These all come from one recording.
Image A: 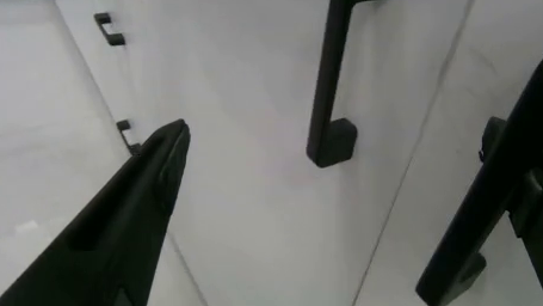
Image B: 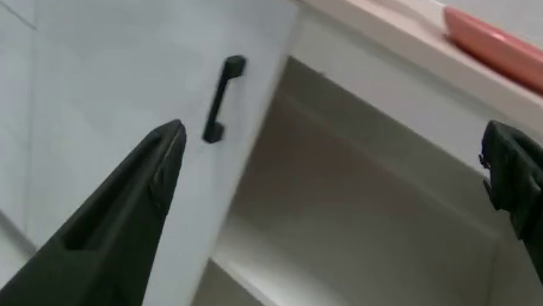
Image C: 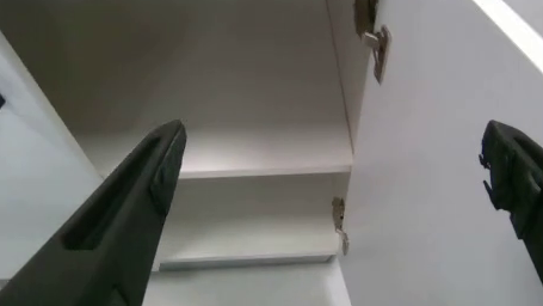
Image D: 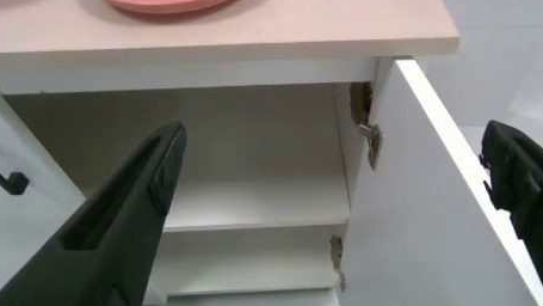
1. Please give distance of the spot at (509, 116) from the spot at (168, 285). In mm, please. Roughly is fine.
1114 millimeters.
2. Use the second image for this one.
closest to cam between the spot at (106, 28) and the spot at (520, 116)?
The spot at (520, 116).
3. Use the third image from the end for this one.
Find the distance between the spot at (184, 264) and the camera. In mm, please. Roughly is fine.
539 millimeters.
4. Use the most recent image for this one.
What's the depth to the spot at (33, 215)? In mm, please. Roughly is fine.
530 millimeters.
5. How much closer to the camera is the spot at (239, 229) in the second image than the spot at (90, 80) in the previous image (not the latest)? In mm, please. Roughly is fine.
117 millimeters.
